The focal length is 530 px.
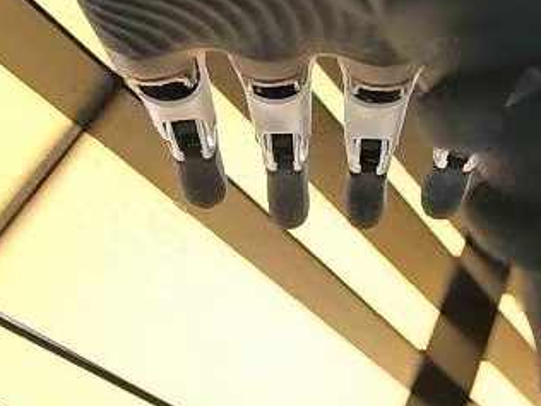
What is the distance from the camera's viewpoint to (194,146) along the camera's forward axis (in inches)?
6.10

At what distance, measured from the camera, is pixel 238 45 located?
86 millimetres

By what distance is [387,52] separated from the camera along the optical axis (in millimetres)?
90

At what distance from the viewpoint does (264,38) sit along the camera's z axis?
0.08 meters

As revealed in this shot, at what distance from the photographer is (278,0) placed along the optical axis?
2.98 inches

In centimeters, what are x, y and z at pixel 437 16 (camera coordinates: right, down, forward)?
(1.6, -1.7, 5.5)

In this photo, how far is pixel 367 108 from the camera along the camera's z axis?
14.6cm

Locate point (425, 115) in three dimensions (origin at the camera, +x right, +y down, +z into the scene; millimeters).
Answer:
(17, -9, 61)

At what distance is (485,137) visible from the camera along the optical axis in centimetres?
5.6

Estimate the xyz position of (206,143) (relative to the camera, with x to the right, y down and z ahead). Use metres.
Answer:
(-0.017, -0.016, 0.155)

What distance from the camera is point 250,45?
0.278 ft

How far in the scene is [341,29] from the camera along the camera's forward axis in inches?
3.06
